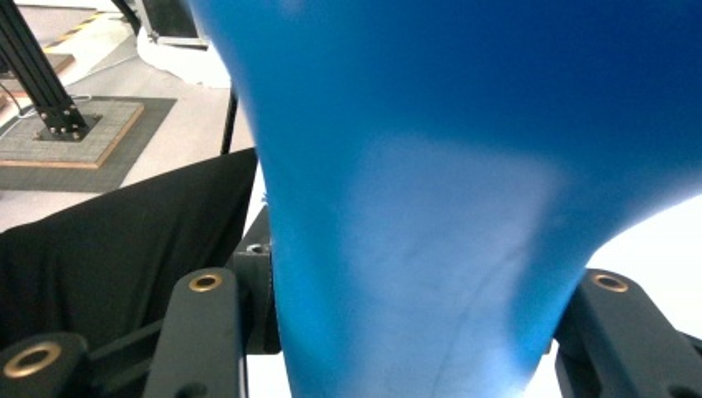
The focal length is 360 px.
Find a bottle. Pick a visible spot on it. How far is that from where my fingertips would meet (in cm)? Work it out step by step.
Where the fingertips would meet: pixel (379, 219), depth ~ 11.2 cm
Bottle: pixel (447, 206), depth ~ 4.7 cm
Ahead = object depth - fingertip depth = 4.7 - 11.2 = -6.5 cm
Right of the fingertips ~ 0.4 cm
Down from the fingertips ~ -0.6 cm
Straight-line distance = sqrt(ahead**2 + right**2 + down**2) = sqrt((-6.5)**2 + 0.4**2 + (-0.6)**2) = 6.5 cm
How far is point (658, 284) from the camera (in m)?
0.25
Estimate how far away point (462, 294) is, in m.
0.06
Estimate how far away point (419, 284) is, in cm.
5.6
